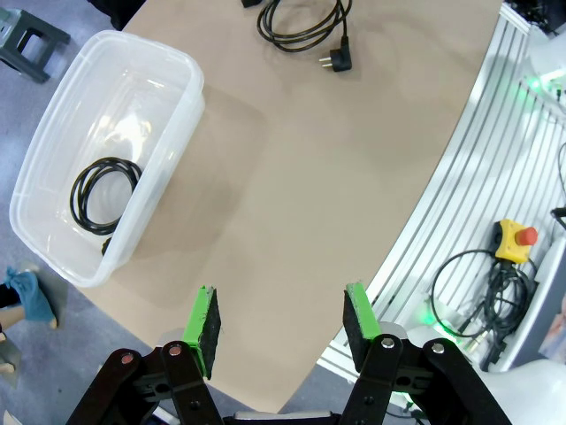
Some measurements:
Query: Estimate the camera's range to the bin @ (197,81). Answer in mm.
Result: Looks like 363 millimeters.
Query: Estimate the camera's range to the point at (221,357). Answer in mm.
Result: Somewhere near 467 millimeters.
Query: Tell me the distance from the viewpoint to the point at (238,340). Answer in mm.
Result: Maybe 467 millimeters.
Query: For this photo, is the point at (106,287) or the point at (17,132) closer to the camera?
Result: The point at (106,287) is closer to the camera.
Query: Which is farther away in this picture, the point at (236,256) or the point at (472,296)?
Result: The more distant is the point at (472,296).
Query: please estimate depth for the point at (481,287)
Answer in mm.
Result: I'd say 602 millimeters.
